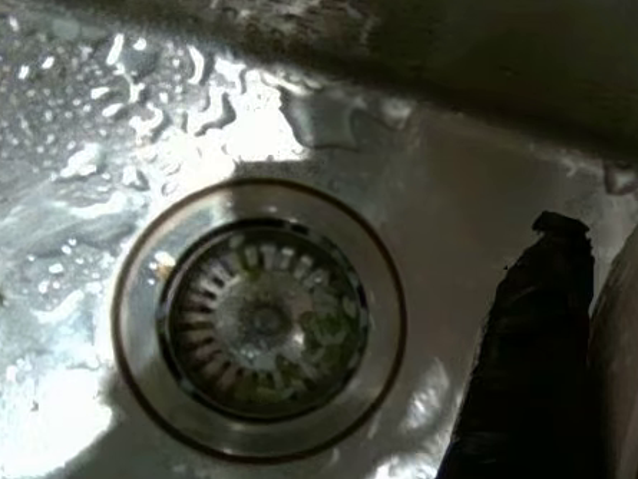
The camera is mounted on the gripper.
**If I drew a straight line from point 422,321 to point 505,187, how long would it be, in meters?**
about 0.075 meters

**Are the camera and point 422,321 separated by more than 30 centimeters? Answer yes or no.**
yes

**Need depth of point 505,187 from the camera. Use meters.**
about 0.439 meters

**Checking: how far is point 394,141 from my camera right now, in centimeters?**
about 43.9 centimeters

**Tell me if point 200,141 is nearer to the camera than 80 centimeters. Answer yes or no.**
yes

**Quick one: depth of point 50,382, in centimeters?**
about 41.6 centimeters

